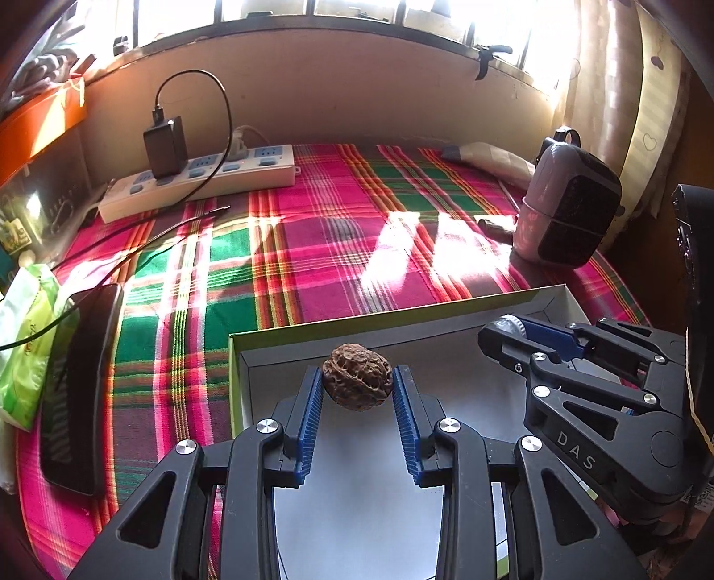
### Tell me the distance from the camera to point 295,505.
roughly 104 mm

### How far back is the white box at 554,300 relative to point 434,420, as seen by the camera?
roughly 106 mm

### farther from camera: point 416,231 or point 337,482?
point 416,231

### how far is the white box at 554,300 from point 337,482 in real life
roughly 210 mm

### At what distance from the camera does point 311,485 appear?
roughly 112 mm

### How far is point 341,403 from me, looking through this camera?
roughly 113 mm

### how far is it point 341,403 to point 295,505
roughly 60 mm

